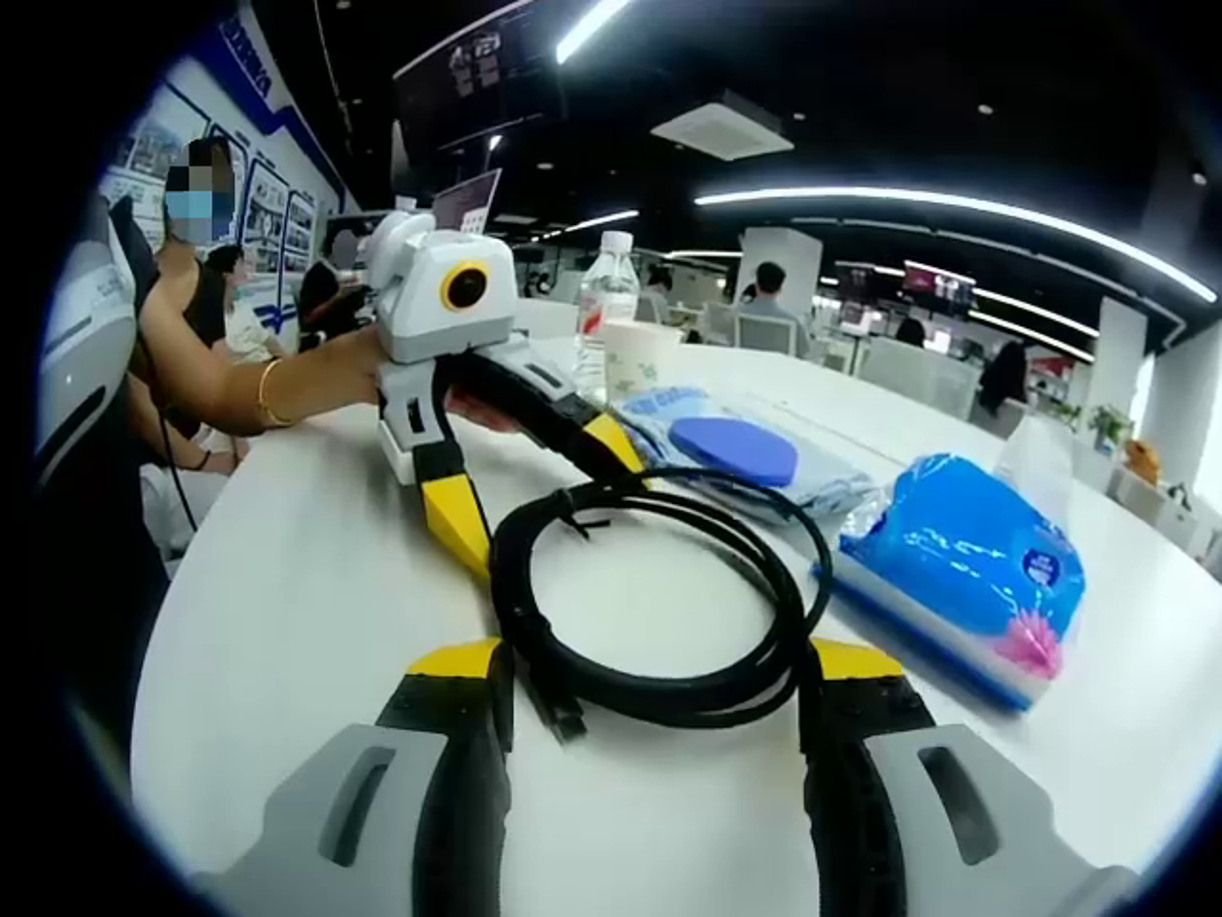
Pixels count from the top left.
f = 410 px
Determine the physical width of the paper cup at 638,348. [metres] Roughly 0.059 metres.
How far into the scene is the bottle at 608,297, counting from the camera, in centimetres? About 38.5 centimetres from the camera.
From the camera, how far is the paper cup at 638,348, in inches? It's 13.7 inches away.
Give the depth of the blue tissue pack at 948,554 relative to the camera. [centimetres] The blue tissue pack at 948,554 sits about 12.8 centimetres away.
